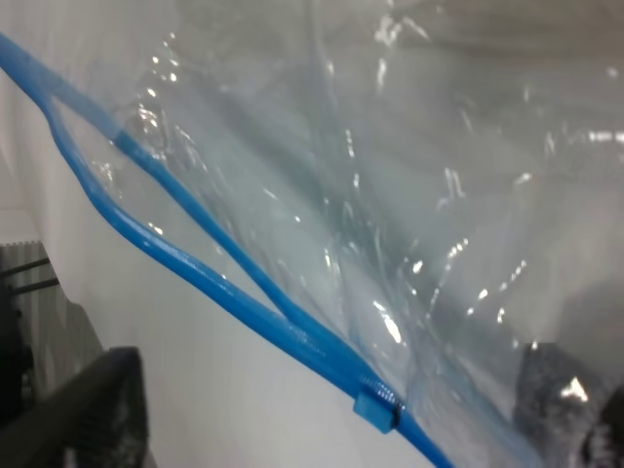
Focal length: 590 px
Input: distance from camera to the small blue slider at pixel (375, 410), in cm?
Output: 14.3 cm
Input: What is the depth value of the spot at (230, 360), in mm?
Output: 260 mm
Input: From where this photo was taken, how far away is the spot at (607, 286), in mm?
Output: 118 mm
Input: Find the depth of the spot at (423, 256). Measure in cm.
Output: 15.6 cm
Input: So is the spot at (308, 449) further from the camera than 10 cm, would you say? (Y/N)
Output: Y
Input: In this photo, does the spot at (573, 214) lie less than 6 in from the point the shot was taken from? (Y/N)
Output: Y
